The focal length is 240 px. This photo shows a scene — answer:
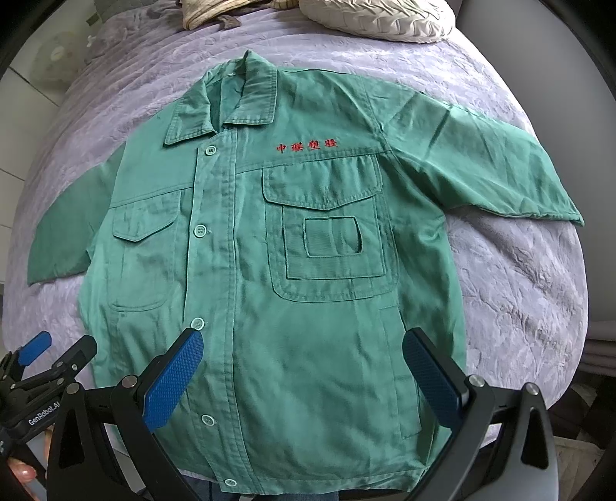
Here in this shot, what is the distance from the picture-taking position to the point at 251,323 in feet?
0.731

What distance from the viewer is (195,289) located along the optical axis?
0.804ft

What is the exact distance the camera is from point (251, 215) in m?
0.259

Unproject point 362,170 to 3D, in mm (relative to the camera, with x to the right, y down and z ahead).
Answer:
(71, -104, 245)

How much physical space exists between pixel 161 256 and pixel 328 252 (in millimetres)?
206

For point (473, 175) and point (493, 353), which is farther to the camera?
point (473, 175)

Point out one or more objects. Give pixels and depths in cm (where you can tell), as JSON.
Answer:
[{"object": "cream cushion", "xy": [377, 19]}, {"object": "collar", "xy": [258, 96], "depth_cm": 27.8}]

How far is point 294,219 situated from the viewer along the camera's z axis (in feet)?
0.829

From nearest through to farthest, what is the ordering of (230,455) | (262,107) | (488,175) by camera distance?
1. (230,455)
2. (488,175)
3. (262,107)

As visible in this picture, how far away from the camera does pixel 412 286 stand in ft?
0.711

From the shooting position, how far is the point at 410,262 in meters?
0.219

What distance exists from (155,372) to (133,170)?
1.215ft

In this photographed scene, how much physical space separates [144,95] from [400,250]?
1.939 ft

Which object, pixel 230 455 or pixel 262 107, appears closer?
pixel 230 455

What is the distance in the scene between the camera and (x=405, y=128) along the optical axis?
0.234 m

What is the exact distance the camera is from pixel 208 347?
215mm

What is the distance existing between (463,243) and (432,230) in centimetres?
5.0

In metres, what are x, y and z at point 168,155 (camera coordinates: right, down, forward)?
(-0.199, -0.163, 0.291)
